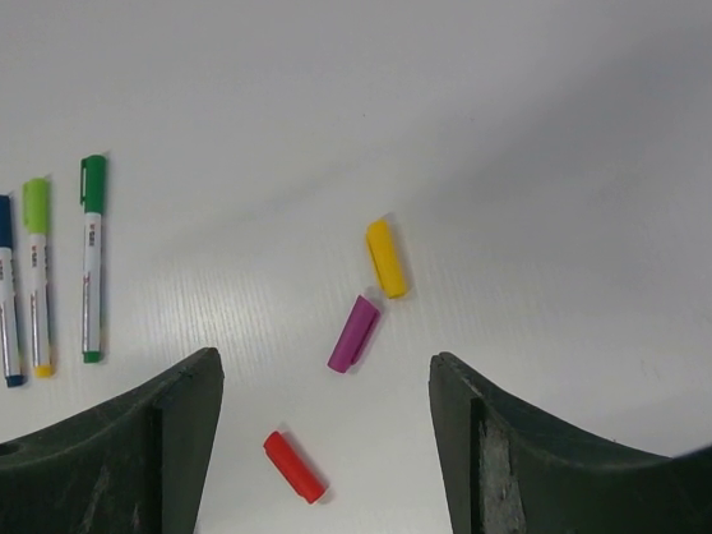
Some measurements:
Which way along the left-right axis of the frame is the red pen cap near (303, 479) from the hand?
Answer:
left
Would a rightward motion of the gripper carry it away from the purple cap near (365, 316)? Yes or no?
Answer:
no
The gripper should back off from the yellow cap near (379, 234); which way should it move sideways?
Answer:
left
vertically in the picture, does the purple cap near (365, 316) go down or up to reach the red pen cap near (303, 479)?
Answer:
down
